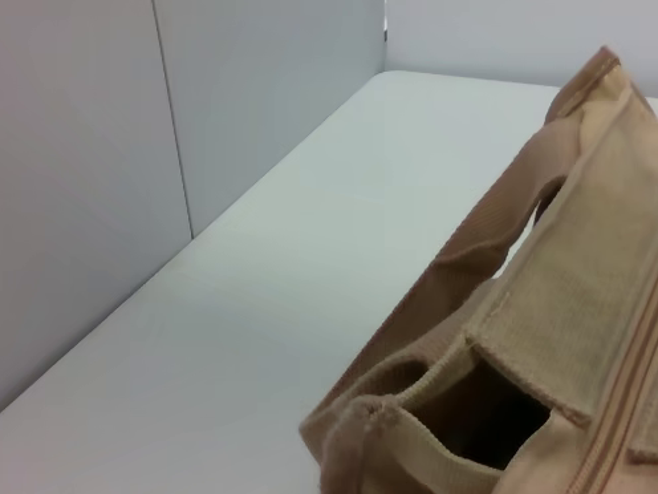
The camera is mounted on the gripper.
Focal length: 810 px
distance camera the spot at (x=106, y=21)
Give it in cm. I'd say 50.7 cm.
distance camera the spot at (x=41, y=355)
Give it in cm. I'd say 52.0 cm.
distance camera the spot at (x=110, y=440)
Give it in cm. I'd say 47.1 cm.
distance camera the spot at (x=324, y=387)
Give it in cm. I'd say 49.9 cm.
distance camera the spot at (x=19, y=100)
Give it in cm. I'd say 45.5 cm.
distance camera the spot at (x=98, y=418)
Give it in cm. I'd say 48.6 cm.
